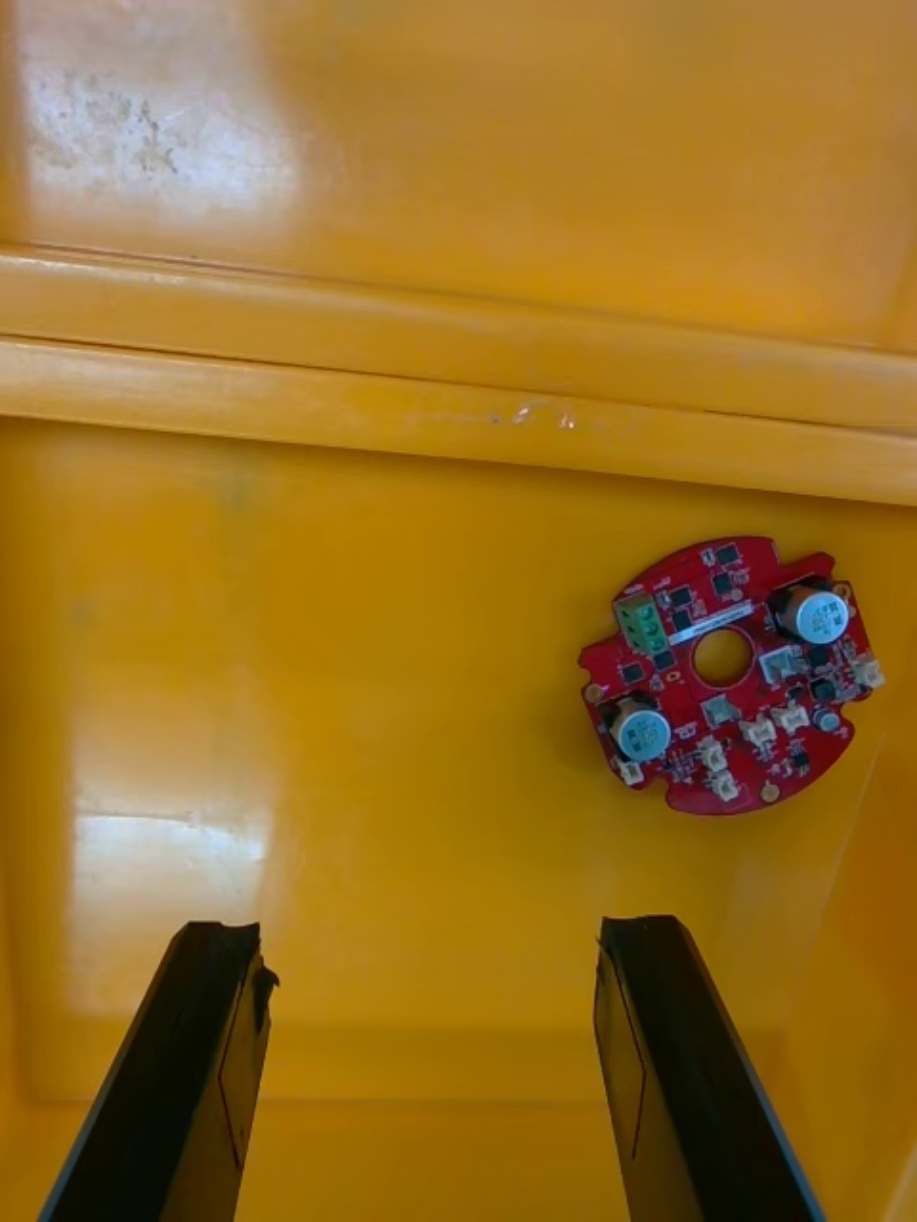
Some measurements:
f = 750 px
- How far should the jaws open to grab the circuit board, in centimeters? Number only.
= 8.9
